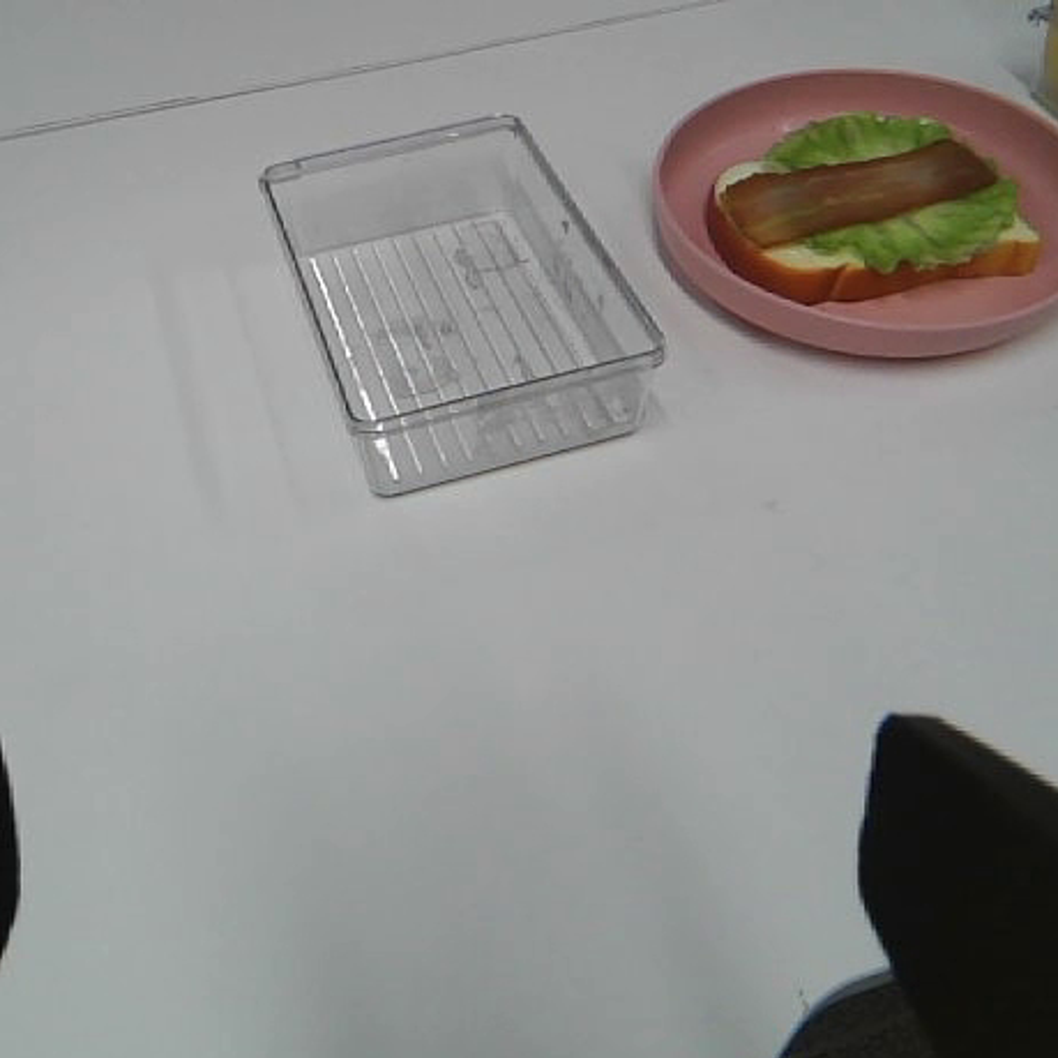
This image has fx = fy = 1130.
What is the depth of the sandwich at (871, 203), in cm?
52.3
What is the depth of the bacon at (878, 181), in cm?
55.6
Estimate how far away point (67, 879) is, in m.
0.372
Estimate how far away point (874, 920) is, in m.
0.119
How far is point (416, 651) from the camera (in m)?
0.425
